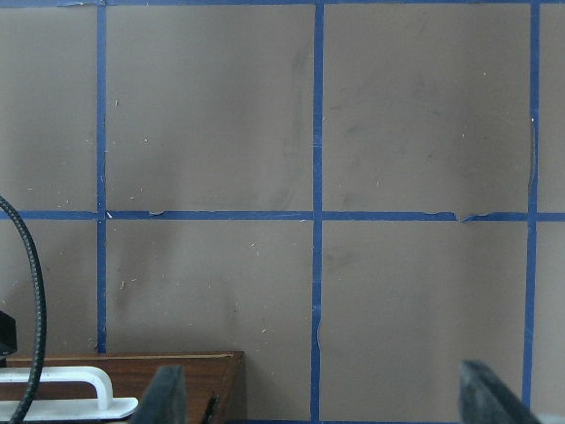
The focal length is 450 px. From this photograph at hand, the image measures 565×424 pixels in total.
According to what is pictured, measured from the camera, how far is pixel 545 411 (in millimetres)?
507

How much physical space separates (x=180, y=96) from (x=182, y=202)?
0.389ft

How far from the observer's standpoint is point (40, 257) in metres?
0.517

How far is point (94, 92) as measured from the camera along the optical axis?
507 mm

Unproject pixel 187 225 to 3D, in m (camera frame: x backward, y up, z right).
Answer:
(-0.511, -0.015, -0.108)

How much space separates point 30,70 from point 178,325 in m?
0.333

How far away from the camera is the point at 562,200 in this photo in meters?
0.497

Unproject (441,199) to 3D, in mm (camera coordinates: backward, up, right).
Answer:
(-502, 14, 177)

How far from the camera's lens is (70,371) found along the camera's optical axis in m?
0.384

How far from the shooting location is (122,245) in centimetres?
51.4

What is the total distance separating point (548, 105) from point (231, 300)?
0.413 metres

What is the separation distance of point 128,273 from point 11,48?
287 mm

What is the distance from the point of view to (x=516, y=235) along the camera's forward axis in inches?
19.70

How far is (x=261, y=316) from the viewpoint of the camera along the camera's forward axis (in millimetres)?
512

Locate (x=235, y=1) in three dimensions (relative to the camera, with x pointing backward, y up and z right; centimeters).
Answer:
(-49.8, 23.3, -5.2)

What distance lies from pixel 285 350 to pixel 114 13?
1.392ft

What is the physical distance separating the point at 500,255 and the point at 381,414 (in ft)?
0.736

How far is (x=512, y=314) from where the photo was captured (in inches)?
19.84
